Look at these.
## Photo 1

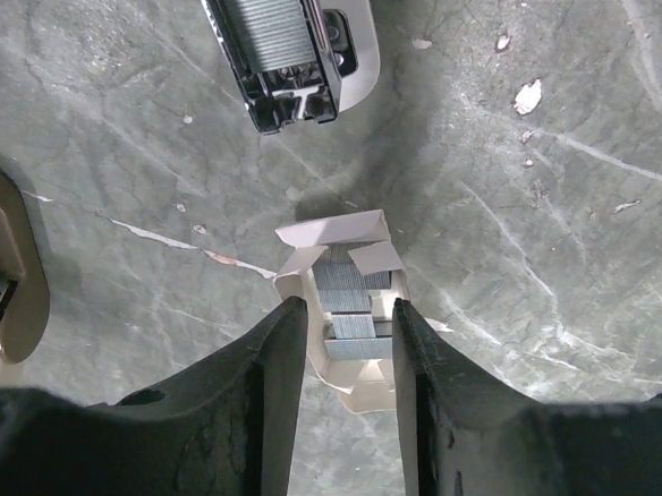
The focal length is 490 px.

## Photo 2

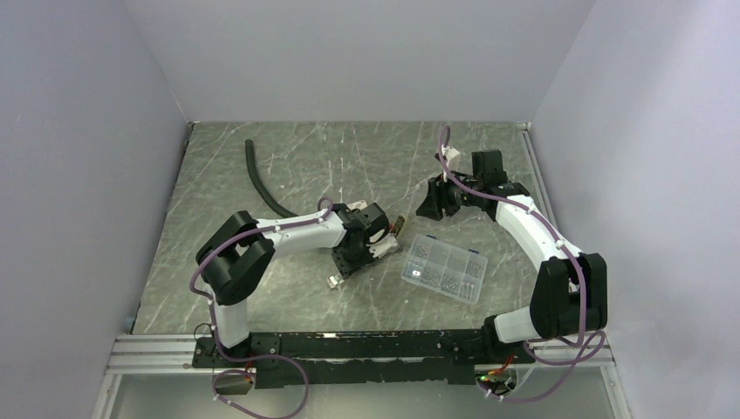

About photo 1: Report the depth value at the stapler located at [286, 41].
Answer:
around 8 cm
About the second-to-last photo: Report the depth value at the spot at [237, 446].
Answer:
around 7 cm
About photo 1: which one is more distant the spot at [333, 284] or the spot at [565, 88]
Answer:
the spot at [333, 284]
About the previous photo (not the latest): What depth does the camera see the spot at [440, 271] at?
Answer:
around 15 cm
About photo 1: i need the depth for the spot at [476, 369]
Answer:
around 9 cm
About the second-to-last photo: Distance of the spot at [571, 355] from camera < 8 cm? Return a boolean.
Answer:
false
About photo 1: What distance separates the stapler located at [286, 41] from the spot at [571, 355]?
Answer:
around 16 cm
